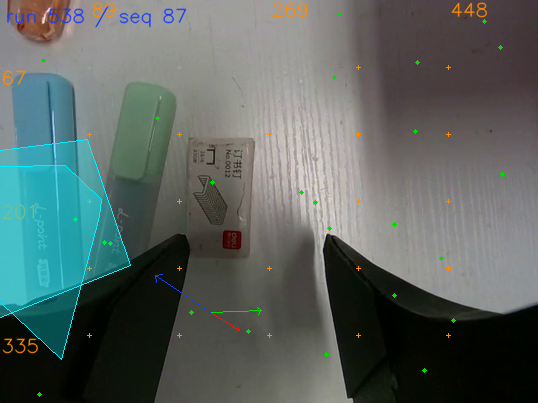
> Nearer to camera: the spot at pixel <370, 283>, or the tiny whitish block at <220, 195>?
spot at pixel <370, 283>
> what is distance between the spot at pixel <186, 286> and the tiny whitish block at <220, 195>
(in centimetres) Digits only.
5.2
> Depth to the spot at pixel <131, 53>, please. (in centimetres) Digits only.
16.0
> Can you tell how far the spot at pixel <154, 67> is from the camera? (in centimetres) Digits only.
16.1
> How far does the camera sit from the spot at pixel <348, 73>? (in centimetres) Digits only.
16.8
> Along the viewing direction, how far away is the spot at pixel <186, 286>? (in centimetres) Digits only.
16.6
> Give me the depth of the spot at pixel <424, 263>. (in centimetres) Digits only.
17.5
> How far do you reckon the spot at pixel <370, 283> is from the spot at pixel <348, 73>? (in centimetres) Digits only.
12.0
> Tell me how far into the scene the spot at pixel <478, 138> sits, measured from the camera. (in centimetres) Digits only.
17.5
